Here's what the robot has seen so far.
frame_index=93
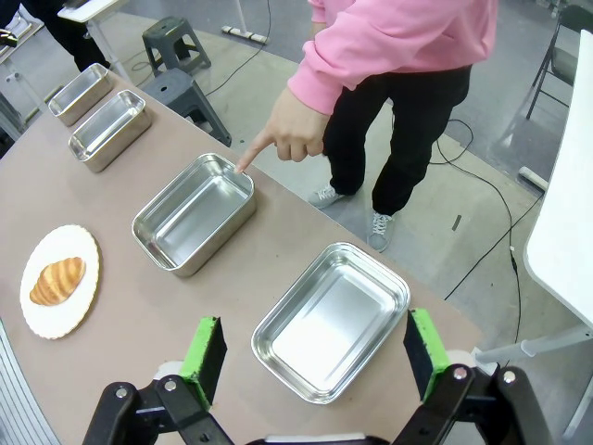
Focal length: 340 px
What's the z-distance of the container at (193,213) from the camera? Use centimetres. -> Around 54.0cm.
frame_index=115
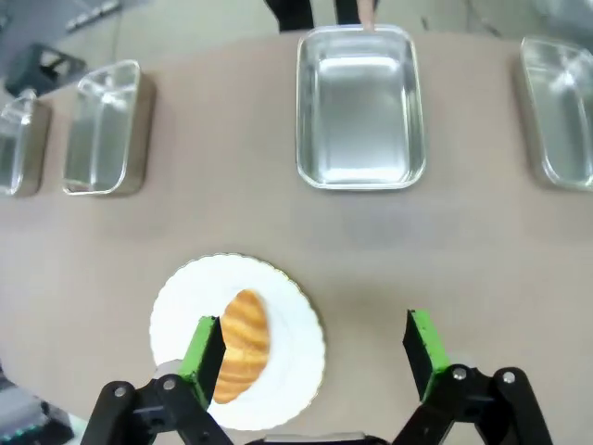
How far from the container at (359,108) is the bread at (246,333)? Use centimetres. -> Approximately 28.5cm.
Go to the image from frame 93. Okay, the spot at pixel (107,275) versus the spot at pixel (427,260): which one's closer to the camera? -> The spot at pixel (107,275) is closer to the camera.
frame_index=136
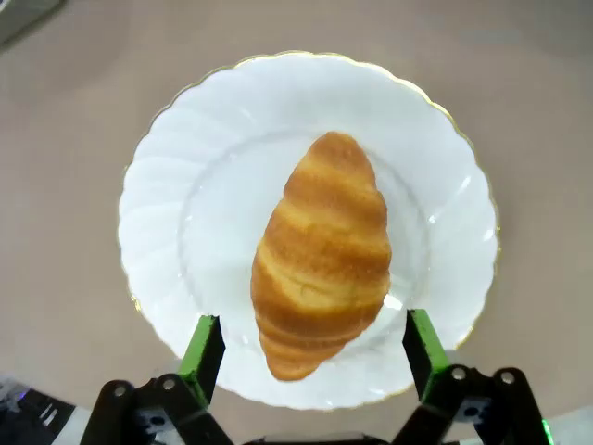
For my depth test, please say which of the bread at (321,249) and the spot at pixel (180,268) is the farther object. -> The spot at pixel (180,268) sits farther back.
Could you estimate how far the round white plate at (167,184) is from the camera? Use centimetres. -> It's 17.6cm away.
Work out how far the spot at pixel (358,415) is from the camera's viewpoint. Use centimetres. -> Roughly 23.6cm from the viewpoint.
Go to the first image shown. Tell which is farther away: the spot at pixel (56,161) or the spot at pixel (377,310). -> That would be the spot at pixel (56,161).
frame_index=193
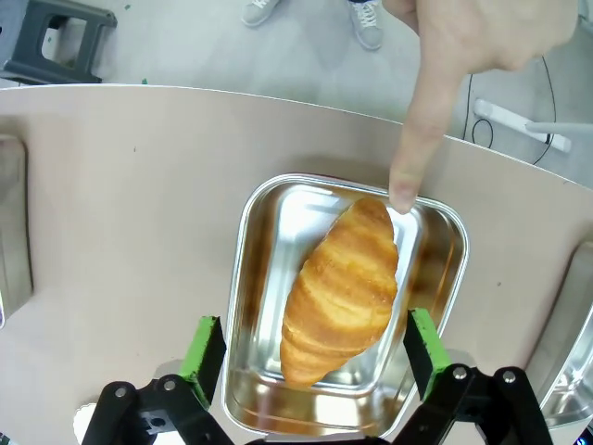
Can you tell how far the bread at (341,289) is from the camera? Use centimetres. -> Close to 17.2cm.
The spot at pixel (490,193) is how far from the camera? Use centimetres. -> It's roughly 21.7cm from the lens.
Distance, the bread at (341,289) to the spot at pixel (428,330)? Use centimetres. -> Around 5.6cm.
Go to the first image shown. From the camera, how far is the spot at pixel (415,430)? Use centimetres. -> 7.7cm or so.
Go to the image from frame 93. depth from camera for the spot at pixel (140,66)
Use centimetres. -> Approximately 233.3cm.
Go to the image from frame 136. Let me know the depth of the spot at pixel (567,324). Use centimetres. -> Depth: 18.5cm.
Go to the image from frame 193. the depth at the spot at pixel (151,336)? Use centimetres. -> Approximately 26.2cm.
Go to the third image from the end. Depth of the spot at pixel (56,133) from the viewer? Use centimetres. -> I'd estimate 46.9cm.
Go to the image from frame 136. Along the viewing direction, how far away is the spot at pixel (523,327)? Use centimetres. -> The camera is 19.0cm from the spot at pixel (523,327).
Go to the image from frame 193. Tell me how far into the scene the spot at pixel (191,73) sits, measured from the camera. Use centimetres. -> Somewhere near 106.1cm.
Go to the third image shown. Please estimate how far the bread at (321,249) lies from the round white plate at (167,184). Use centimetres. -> Straight line: 9.5cm.
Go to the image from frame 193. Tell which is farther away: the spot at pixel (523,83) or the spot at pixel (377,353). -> I think the spot at pixel (523,83).
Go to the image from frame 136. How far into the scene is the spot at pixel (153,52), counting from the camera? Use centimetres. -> Roughly 16.1cm from the viewpoint.
